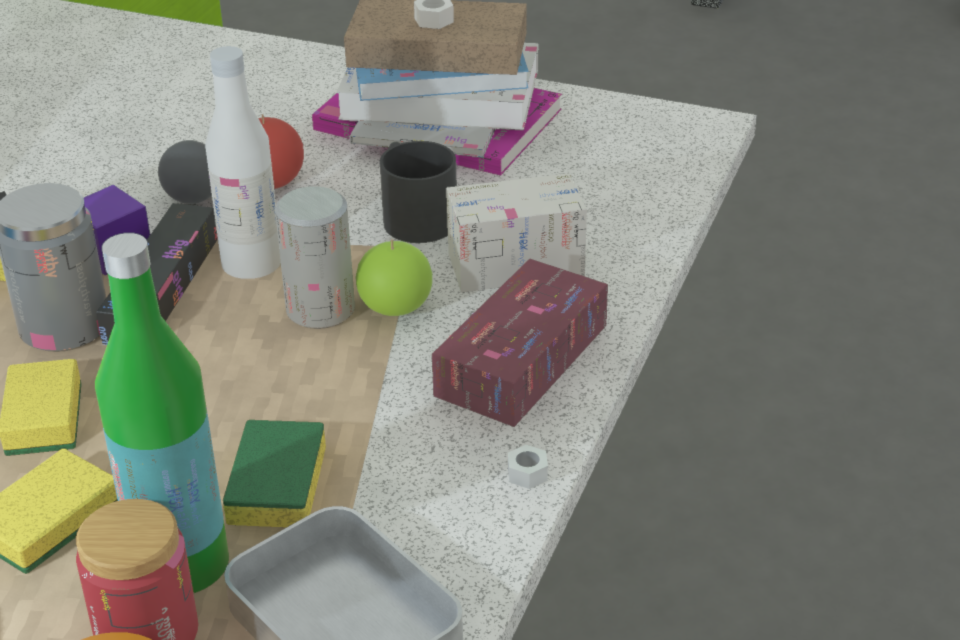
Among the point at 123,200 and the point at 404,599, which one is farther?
the point at 123,200

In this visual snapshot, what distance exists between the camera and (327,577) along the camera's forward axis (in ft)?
4.087

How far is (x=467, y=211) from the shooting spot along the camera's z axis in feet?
5.007

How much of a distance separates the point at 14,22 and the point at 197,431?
1075 mm

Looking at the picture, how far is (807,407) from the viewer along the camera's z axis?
2.607 metres

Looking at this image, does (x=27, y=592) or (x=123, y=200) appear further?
(x=123, y=200)

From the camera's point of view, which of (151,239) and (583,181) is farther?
(583,181)

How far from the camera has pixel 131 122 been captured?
1.837m

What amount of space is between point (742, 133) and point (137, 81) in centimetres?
72.0

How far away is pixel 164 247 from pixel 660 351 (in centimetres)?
133.4

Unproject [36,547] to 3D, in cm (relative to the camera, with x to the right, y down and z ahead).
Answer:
(-34.8, 17.8, 125.4)

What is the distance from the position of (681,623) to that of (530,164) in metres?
0.800

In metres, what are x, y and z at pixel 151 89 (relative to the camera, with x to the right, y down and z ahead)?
(-0.390, -0.274, 1.900)

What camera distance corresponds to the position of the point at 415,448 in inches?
54.03

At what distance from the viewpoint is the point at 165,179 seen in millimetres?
1658

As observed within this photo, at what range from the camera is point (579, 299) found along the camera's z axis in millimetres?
1459

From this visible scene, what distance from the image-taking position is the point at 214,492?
47.67 inches
